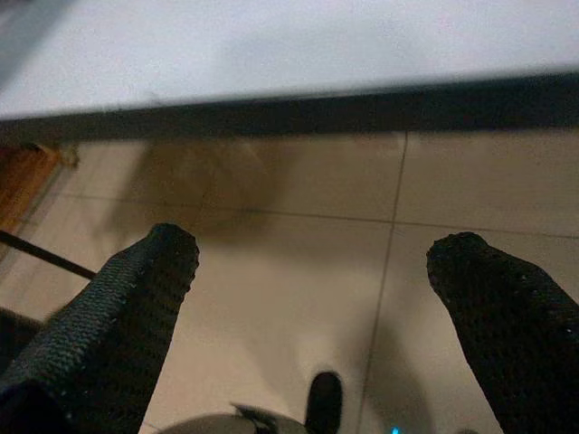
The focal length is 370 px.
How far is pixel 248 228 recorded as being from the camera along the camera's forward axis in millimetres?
892

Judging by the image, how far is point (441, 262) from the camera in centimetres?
9.3

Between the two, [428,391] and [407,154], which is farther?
[407,154]

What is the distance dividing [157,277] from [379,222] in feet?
2.389

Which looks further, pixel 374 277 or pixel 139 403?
pixel 374 277

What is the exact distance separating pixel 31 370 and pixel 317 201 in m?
0.809

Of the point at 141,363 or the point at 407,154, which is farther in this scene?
the point at 407,154

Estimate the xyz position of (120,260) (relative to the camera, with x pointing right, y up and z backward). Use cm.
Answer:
(-3.5, -1.0, -7.6)

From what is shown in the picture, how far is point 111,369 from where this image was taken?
59 mm

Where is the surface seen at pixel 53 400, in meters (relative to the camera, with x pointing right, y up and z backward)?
(-0.032, -0.026, -0.050)

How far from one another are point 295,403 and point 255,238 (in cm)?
36.6

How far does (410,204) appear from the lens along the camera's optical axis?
0.764m

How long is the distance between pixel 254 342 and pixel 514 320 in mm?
730

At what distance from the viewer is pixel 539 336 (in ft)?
0.204

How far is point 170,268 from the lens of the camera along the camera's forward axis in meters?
0.084

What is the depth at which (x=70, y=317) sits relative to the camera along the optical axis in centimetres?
6.1

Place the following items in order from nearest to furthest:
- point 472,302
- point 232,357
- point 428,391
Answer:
point 472,302
point 428,391
point 232,357

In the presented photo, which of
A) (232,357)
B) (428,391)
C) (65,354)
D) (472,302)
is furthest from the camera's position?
(232,357)

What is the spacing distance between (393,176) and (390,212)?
8.8cm

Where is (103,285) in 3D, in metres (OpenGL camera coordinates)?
(-0.034, -0.013, -0.067)

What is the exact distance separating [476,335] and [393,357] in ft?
2.048

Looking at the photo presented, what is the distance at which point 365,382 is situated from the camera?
63.9cm

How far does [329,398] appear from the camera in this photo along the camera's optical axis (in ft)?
2.088
